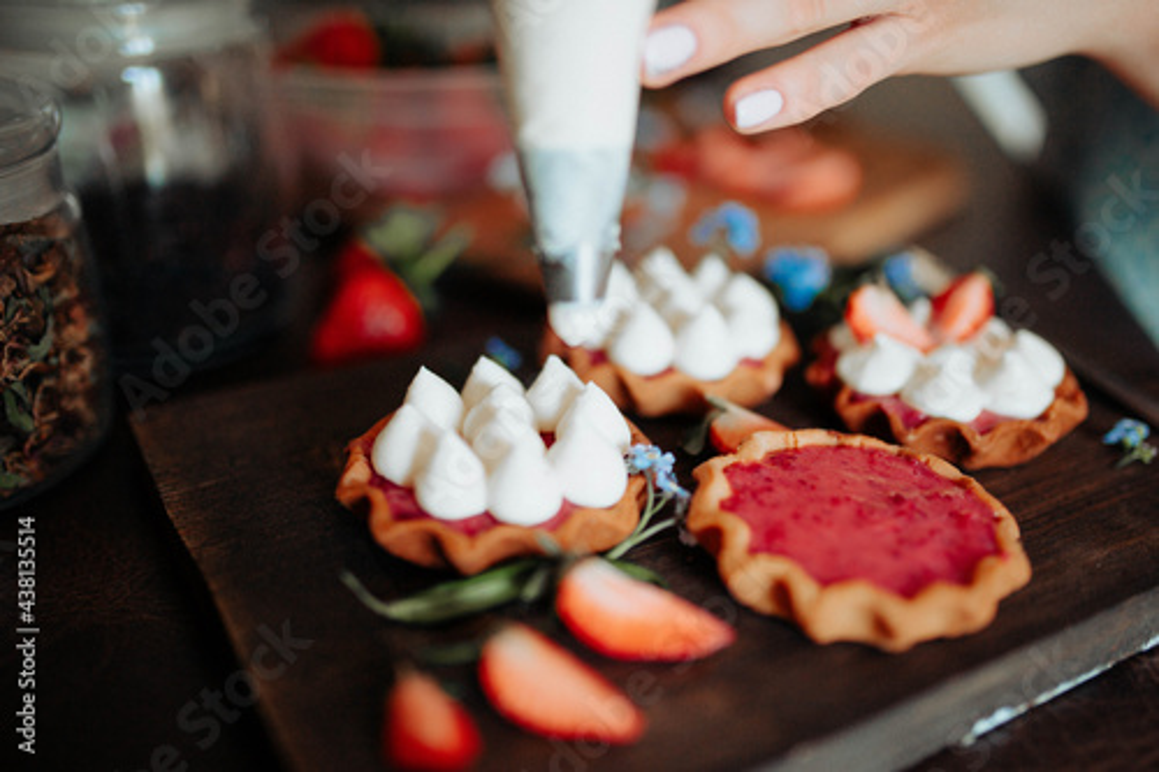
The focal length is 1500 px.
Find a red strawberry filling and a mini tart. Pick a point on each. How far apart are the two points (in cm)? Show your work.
Red strawberry filling: at (863, 518), depth ≈ 35.6 cm
Mini tart: at (851, 552), depth ≈ 34.7 cm
Offset across the image ≈ 0.8 cm
Depth offset = 35.6 - 34.7 = 0.9 cm
Distance = √(offset across the image² + depth offset²) = √(0.8² + 0.9²) = 1.2 cm
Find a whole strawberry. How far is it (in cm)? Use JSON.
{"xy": [383, 288], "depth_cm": 49.2}
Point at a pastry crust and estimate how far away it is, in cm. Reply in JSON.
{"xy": [851, 594], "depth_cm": 33.3}
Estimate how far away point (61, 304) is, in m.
0.39
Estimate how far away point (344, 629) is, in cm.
33.9
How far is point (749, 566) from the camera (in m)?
0.34
